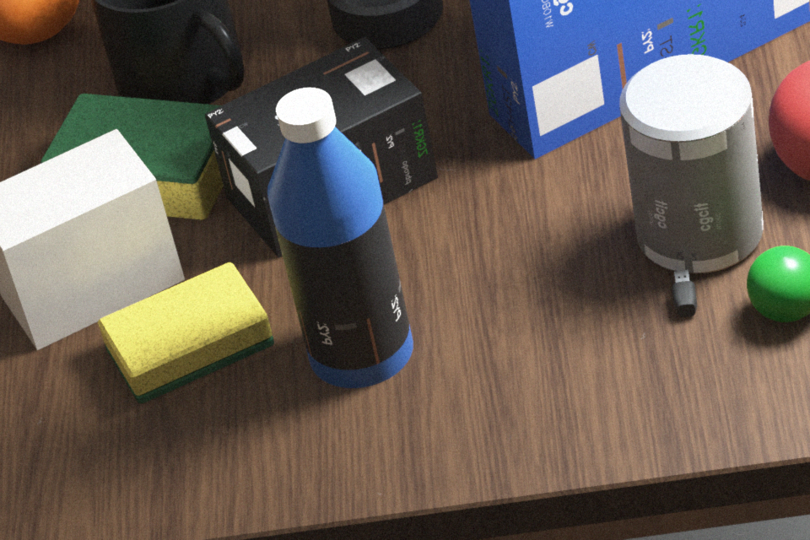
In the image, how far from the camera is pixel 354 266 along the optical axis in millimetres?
1515

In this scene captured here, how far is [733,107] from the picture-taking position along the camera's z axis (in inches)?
60.43

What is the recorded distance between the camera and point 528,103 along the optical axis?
1666mm

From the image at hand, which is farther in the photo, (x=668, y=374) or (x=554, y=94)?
(x=554, y=94)

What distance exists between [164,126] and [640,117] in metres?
0.33

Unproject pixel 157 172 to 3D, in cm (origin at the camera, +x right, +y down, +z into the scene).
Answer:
(-15.1, -5.9, 168.6)

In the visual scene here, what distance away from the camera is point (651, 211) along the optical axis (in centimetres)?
157.7

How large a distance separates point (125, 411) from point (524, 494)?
0.813 ft

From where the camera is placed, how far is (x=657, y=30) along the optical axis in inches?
66.43

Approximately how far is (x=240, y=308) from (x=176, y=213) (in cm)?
12.4

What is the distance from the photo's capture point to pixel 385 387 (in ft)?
5.17

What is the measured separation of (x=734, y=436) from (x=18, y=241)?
16.67 inches

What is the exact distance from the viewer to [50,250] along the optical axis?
160.2 cm

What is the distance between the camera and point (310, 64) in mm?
1686

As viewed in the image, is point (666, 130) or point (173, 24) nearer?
point (666, 130)

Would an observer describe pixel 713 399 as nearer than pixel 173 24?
Yes

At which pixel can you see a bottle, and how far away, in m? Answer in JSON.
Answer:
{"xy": [337, 248], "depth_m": 1.504}

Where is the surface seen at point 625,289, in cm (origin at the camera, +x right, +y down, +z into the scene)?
(12.8, 1.1, 160.2)

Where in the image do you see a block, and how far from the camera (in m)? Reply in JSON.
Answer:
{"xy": [83, 239], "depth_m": 1.610}
